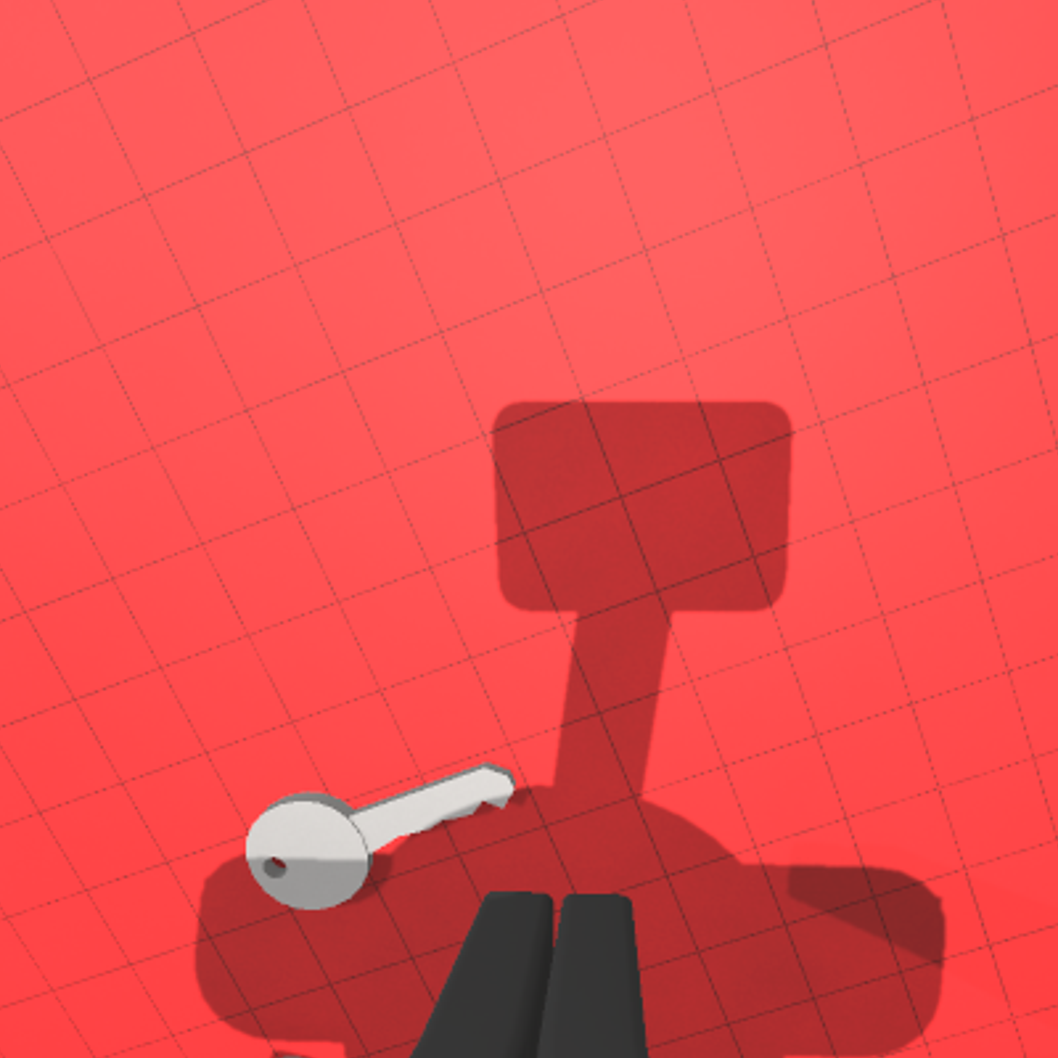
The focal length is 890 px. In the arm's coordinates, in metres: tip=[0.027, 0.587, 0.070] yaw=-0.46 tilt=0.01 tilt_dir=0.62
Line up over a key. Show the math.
Key: pixel (350, 837)
Spot straight below the gripper: (584, 766)
Error right in the image ~ -0.039 m
Error up in the image ~ -0.012 m
Image right, in the arm's axes = (cos(yaw), sin(yaw)) = (cos(-0.46), sin(-0.46)) = (0.896, -0.444)
Image up, in the arm's axes = (-sin(yaw), cos(yaw)) = (0.444, 0.896)
Move = error right * image right + error up * image up = -0.039 * (0.896, -0.444) + (-0.012) * (0.444, 0.896) = (-0.040, 0.007) m
Goal = tip + move = (0.027, 0.587) + (-0.040, 0.007) = (-0.013, 0.594) m
Length of the move = sqrt((-0.040)**2 + 0.007**2) = 0.041 m
Lined up before the move (within 0.02 m)? 0.041 >= 0.02, so no
